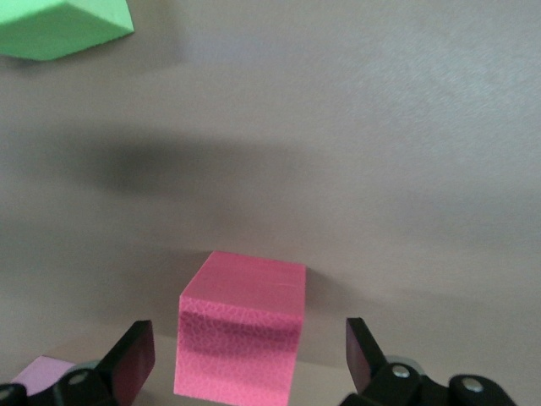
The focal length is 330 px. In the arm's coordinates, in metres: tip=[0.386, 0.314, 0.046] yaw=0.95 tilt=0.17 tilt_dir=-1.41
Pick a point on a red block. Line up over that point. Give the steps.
Red block: at (241, 334)
Spot straight below the gripper: (250, 323)
Offset right in the picture ≈ -0.004 m
Offset up in the picture ≈ -0.002 m
Picture right, in the arm's axes = (cos(yaw), sin(yaw)) = (cos(0.95), sin(0.95)) = (0.582, 0.813)
Picture up, in the arm's axes = (-sin(yaw), cos(yaw)) = (-0.813, 0.582)
Move = offset right × picture right + offset up × picture up = -0.004 × (0.582, 0.813) + (-0.002) × (-0.813, 0.582) = (-0.001, -0.004) m
Goal = tip + move = (0.386, 0.314) + (-0.001, -0.004) = (0.385, 0.310) m
Length of the move = √((-0.001)² + (-0.004)²) = 0.004 m
Lined up before the move (within 0.02 m)? 0.004 < 0.02, so yes
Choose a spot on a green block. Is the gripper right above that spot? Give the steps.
Green block: at (63, 25)
Spot straight below the gripper: (250, 323)
Offset right in the picture ≈ -0.088 m
Offset up in the picture ≈ 0.144 m
Picture right, in the arm's axes = (cos(yaw), sin(yaw)) = (cos(0.95), sin(0.95)) = (0.582, 0.813)
Picture up, in the arm's axes = (-sin(yaw), cos(yaw)) = (-0.813, 0.582)
Move = offset right × picture right + offset up × picture up = -0.088 × (0.582, 0.813) + 0.144 × (-0.813, 0.582) = (-0.168, 0.012) m
Goal = tip + move = (0.386, 0.314) + (-0.168, 0.012) = (0.218, 0.326) m
Length of the move = √((-0.168)² + 0.012²) = 0.168 m
Lined up (within 0.02 m)? 0.168 ≥ 0.02, so no
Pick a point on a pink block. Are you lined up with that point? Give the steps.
Pink block: at (42, 372)
Spot straight below the gripper: (250, 323)
Offset right in the picture ≈ -0.166 m
Offset up in the picture ≈ -0.078 m
Picture right, in the arm's axes = (cos(yaw), sin(yaw)) = (cos(0.95), sin(0.95)) = (0.582, 0.813)
Picture up, in the arm's axes = (-sin(yaw), cos(yaw)) = (-0.813, 0.582)
Move = offset right × picture right + offset up × picture up = -0.166 × (0.582, 0.813) + (-0.078) × (-0.813, 0.582) = (-0.033, -0.180) m
Goal = tip + move = (0.386, 0.314) + (-0.033, -0.180) = (0.353, 0.134) m
Length of the move = √((-0.033)² + (-0.180)²) = 0.183 m
Lined up (within 0.02 m)? 0.183 ≥ 0.02, so no
